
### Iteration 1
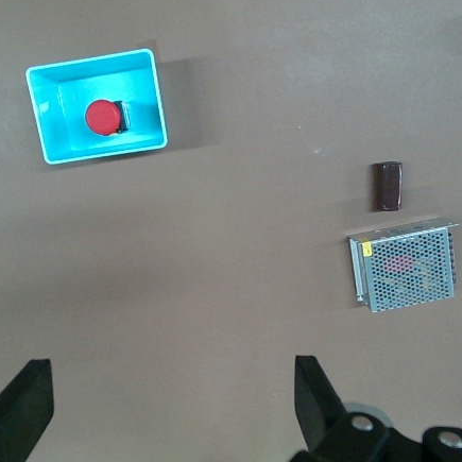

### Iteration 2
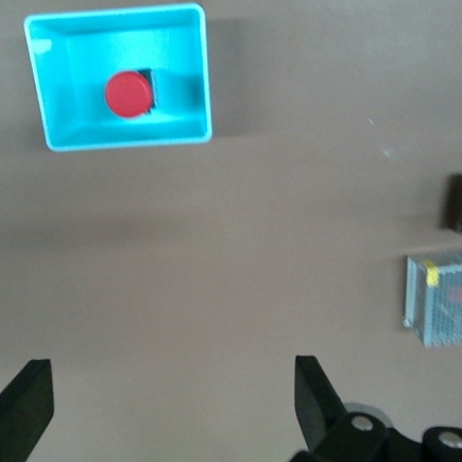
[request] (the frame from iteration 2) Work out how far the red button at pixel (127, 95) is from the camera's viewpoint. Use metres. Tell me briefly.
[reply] Looks like 0.331 m.
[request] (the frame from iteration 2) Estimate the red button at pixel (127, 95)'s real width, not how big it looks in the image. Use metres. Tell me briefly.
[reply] About 0.037 m across.
